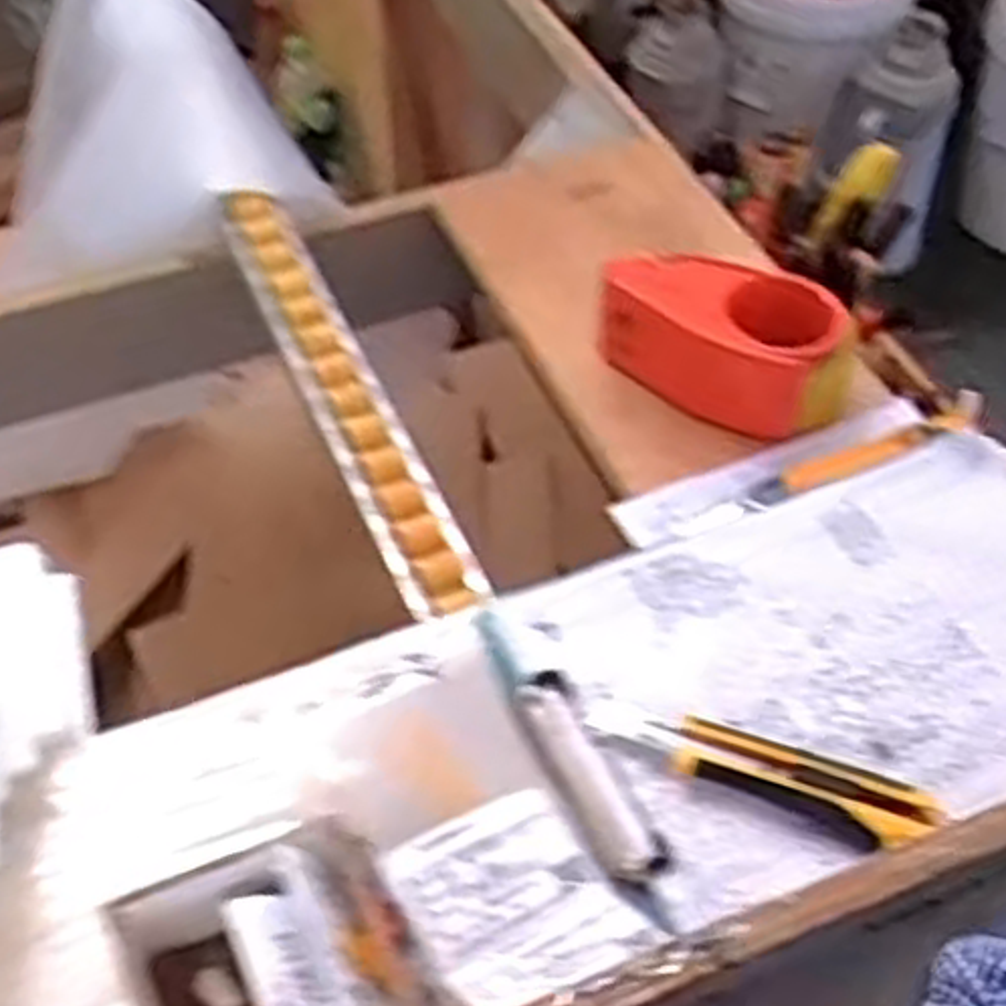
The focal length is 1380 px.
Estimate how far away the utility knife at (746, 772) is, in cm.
64.3
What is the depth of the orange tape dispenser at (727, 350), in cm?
88.7
